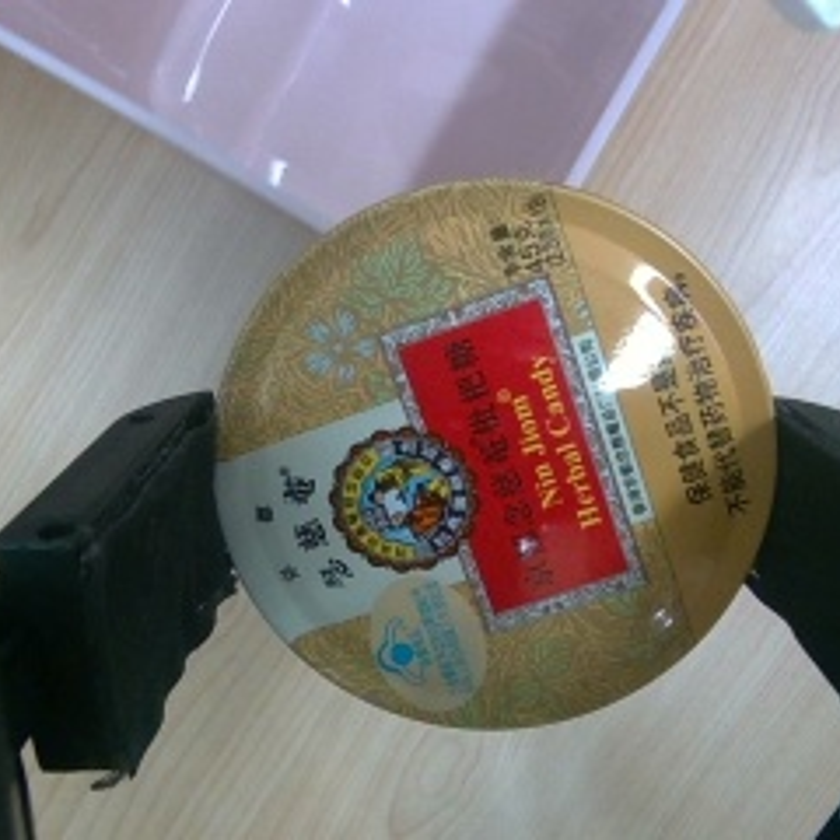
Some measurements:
Operator: Do you know how wide the round gold candy tin is? Report lengths in mm. Tell me briefly.
Robot: About 68 millimeters, judging by the image.
